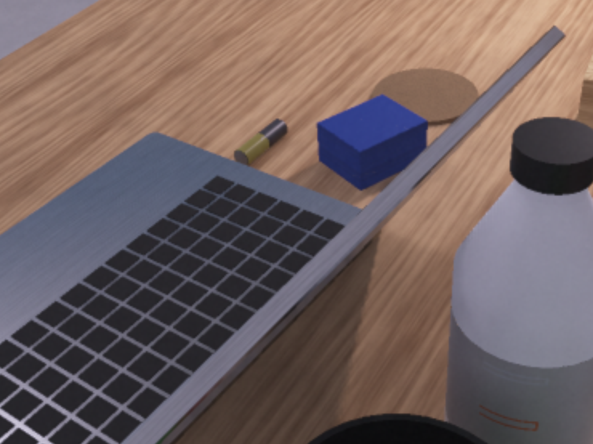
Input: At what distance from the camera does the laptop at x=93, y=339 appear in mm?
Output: Roughly 509 mm.
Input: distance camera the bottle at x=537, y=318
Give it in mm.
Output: Roughly 320 mm.
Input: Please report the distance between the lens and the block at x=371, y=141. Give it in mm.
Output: Roughly 613 mm.
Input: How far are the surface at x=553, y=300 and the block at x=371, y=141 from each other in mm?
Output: Roughly 309 mm.
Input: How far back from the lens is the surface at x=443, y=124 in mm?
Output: Roughly 686 mm.
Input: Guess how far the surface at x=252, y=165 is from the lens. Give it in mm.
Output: Roughly 659 mm.
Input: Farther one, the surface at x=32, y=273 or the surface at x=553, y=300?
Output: The surface at x=32, y=273.
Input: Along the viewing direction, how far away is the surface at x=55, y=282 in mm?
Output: Roughly 551 mm.
